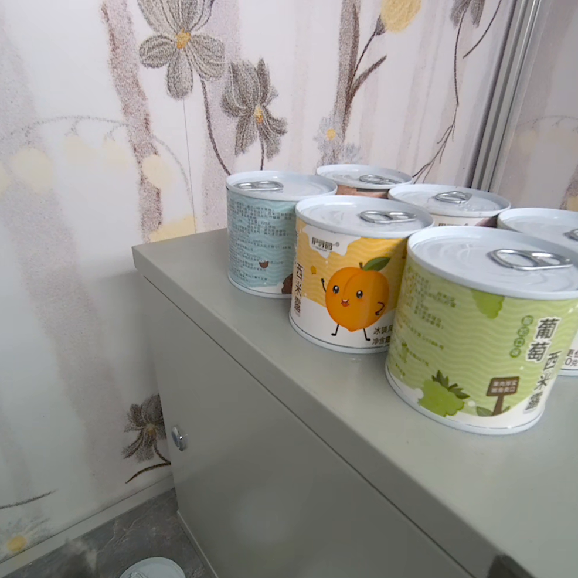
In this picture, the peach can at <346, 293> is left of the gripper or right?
Right.
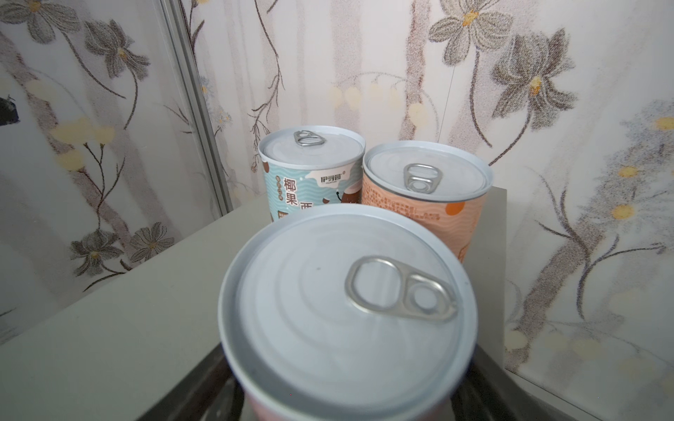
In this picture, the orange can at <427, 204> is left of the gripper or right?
Right.
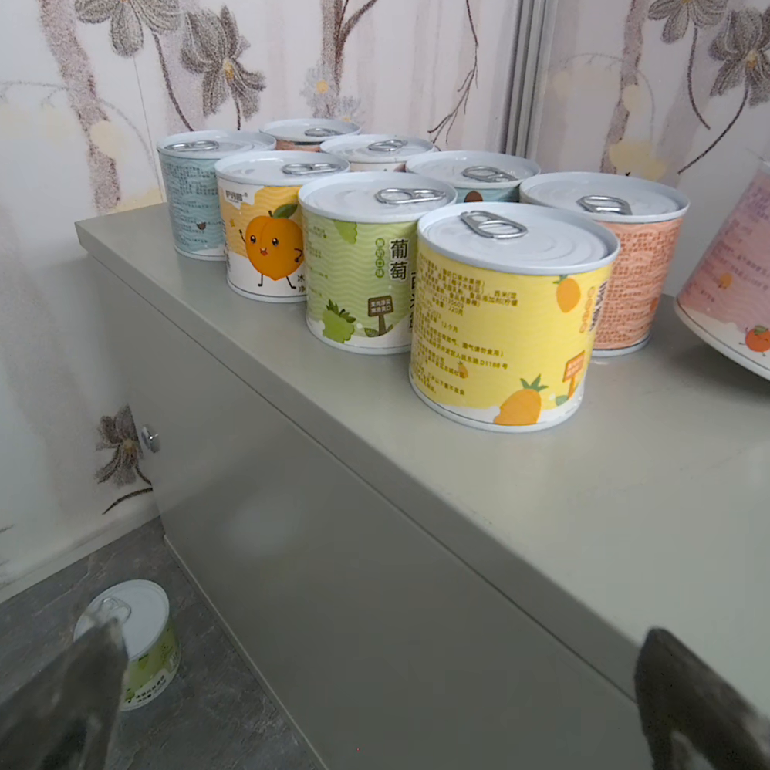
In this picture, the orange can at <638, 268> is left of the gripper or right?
Right.
